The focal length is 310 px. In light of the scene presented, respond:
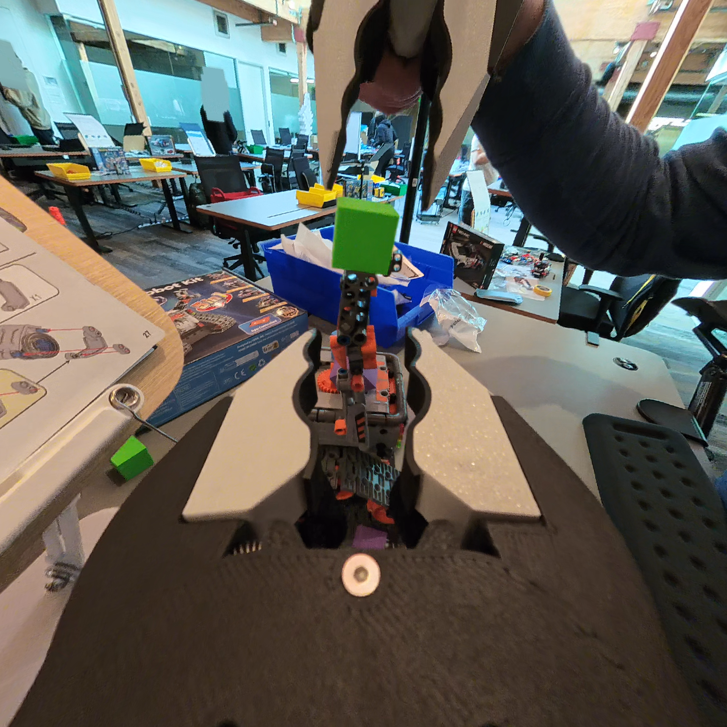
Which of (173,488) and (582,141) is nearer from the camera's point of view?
(173,488)

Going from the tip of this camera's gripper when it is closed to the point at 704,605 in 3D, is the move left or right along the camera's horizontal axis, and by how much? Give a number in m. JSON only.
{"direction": "right", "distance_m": 0.250}

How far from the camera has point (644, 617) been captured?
0.048 metres

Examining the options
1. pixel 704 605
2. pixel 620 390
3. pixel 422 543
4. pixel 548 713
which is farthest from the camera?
pixel 620 390

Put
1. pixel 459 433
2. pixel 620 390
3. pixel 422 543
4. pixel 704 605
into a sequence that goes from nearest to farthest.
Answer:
pixel 422 543, pixel 459 433, pixel 704 605, pixel 620 390

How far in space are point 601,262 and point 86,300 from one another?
1.505 ft

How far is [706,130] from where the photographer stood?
4.131 meters

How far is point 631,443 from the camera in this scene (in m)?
0.345

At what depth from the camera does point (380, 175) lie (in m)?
3.751

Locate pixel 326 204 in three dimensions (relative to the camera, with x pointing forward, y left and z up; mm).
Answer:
(2650, 324, 1380)

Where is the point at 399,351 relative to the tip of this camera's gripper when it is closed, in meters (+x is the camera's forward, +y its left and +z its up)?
(0.337, -0.057, 0.004)

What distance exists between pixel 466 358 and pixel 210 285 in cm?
42.4

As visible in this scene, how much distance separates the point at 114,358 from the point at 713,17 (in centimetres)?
840.0

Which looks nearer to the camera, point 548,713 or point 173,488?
point 548,713

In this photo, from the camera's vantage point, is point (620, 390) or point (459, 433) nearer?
point (459, 433)

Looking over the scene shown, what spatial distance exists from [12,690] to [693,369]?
367.9 cm

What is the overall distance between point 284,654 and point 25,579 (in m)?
0.313

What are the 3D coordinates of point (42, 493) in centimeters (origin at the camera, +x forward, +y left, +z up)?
(10.0, 10.6, -4.3)

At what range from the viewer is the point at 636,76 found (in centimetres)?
458.5

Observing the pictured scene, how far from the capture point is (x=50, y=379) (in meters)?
0.125

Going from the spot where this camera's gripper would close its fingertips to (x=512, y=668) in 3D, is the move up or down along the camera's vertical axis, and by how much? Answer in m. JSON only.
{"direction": "down", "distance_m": 0.056}

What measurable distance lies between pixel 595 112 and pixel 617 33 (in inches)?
286.28

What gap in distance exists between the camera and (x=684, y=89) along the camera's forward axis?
15.953ft

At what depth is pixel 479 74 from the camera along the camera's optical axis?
0.146 metres

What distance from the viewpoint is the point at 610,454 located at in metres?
0.335

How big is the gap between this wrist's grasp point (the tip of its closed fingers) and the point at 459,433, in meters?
0.083

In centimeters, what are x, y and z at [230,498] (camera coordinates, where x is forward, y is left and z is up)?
(6.5, 2.8, -2.9)
